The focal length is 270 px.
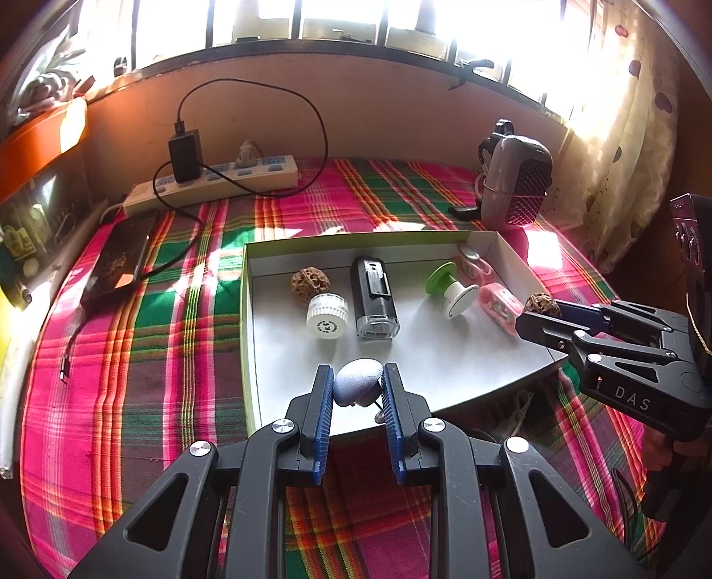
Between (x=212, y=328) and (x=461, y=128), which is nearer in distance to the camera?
(x=212, y=328)

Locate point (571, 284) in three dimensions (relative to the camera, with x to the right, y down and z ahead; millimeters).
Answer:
(282, -23, 277)

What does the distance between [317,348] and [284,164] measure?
282mm

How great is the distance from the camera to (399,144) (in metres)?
0.447

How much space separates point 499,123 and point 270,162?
32.4 centimetres

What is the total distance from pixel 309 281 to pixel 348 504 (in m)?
0.143

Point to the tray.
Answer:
[249, 321]

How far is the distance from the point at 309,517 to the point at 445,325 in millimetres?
165

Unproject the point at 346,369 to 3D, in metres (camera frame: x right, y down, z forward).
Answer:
(-0.004, 0.028, 0.114)

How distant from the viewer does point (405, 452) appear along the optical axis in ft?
0.228

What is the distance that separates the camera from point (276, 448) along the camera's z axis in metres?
0.067

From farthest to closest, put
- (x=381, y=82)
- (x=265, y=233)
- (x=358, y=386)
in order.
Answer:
(x=381, y=82) → (x=265, y=233) → (x=358, y=386)

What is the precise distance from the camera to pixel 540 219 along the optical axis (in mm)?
404

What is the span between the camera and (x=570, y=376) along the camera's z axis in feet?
0.601

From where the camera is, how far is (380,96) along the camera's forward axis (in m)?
0.369

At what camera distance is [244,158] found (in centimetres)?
31.9

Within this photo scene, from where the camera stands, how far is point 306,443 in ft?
0.235

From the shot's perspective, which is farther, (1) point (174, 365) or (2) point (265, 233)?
(2) point (265, 233)
